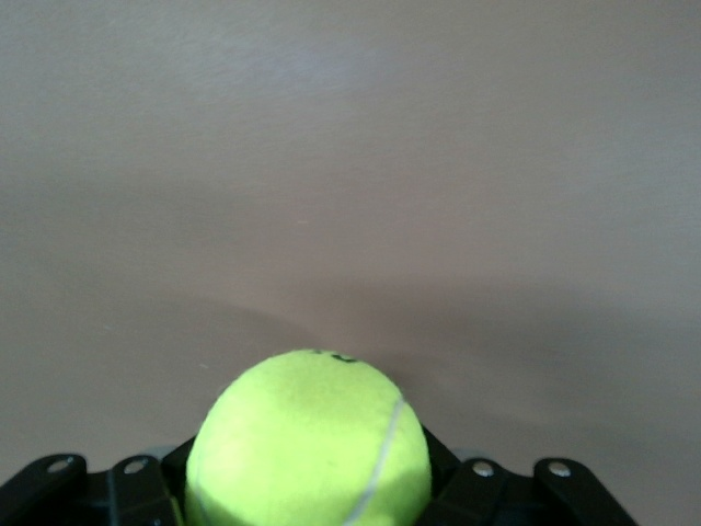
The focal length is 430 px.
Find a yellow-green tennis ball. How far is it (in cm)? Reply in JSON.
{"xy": [312, 441], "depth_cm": 10.0}
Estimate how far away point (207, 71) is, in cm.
15.4
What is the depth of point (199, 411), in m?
0.17
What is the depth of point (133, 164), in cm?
16.1
